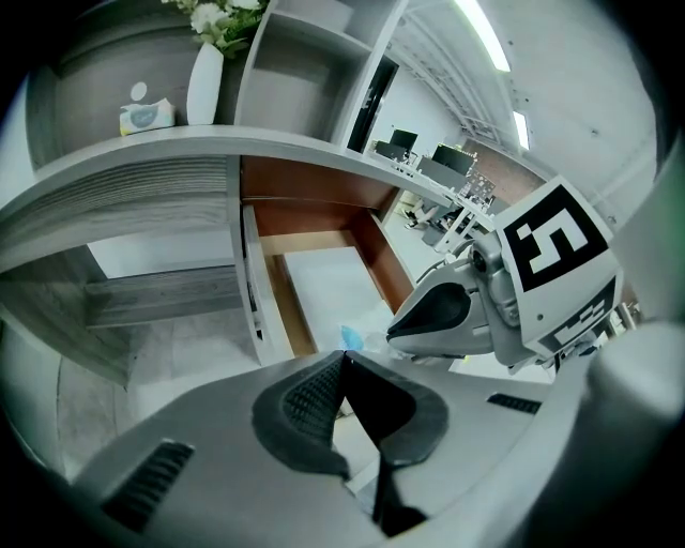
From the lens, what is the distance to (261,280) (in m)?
0.121

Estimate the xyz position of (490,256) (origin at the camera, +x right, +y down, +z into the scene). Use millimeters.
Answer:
(100, -12, 87)

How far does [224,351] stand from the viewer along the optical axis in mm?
366

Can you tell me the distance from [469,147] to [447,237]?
3.966 m

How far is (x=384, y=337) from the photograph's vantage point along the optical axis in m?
0.163

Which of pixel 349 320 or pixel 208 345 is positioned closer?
pixel 349 320

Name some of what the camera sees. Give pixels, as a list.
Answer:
- small box (147, 112)
- vase (207, 80)
- white floor (184, 353)

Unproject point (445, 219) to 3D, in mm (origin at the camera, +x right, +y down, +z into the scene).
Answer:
(1864, -992, 2561)

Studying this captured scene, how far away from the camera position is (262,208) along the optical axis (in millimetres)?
169

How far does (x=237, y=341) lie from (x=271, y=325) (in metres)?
0.413

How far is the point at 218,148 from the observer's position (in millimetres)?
69

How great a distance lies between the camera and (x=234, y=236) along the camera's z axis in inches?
6.23

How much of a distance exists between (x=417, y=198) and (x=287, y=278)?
9.687 feet

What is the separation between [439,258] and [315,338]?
7.471 feet

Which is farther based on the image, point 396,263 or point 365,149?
point 365,149

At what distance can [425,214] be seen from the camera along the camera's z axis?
2314 millimetres

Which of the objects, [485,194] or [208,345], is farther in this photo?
[485,194]

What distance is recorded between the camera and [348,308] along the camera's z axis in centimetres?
19.3
